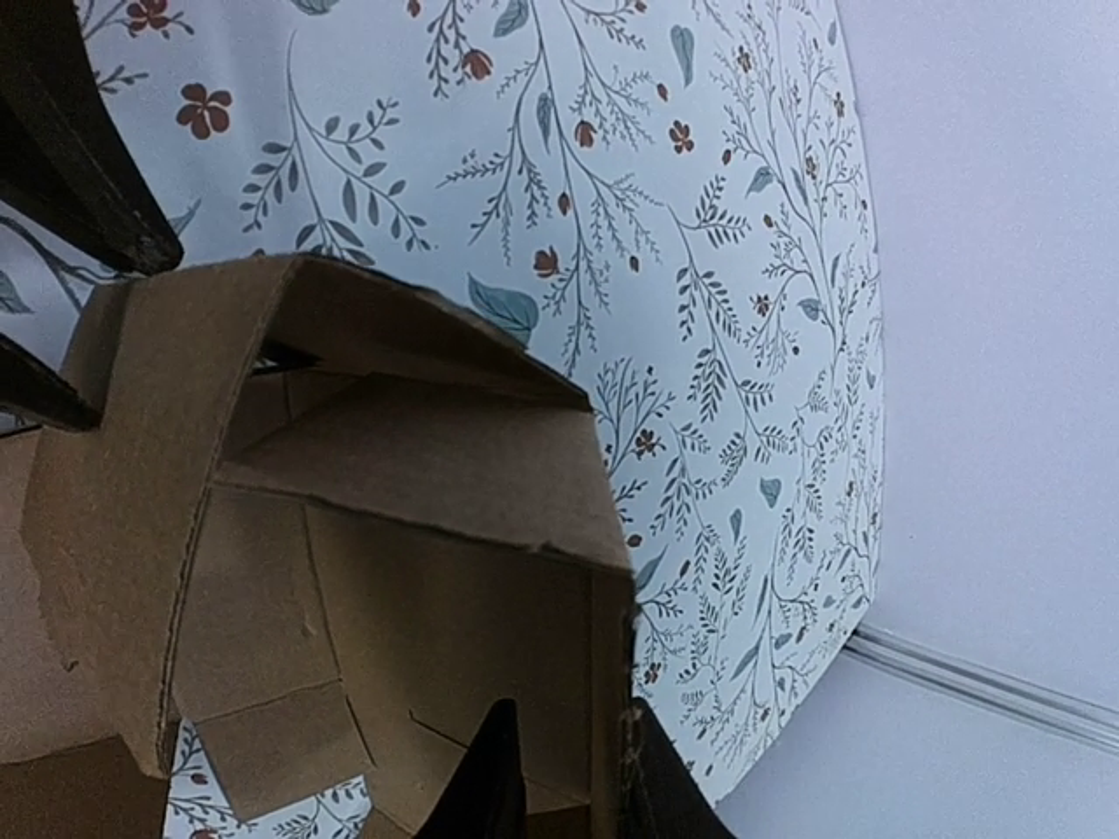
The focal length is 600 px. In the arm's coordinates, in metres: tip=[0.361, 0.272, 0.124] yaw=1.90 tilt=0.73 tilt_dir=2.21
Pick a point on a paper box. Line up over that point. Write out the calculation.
Paper box: pixel (343, 551)
Spot straight below the gripper: (379, 568)
Error right in the image ~ -0.007 m
Error up in the image ~ 0.004 m
Image right, in the arm's axes = (cos(yaw), sin(yaw)) = (cos(1.90), sin(1.90)) = (-0.323, 0.946)
Image up, in the arm's axes = (-sin(yaw), cos(yaw)) = (-0.946, -0.323)
Move = error right * image right + error up * image up = -0.007 * (-0.323, 0.946) + 0.004 * (-0.946, -0.323) = (-0.002, -0.008) m
Goal = tip + move = (0.361, 0.272) + (-0.002, -0.008) = (0.359, 0.264) m
Length of the move = sqrt((-0.002)**2 + (-0.008)**2) = 0.008 m
Lined up to begin with (within 0.02 m)? 0.008 < 0.02, so yes
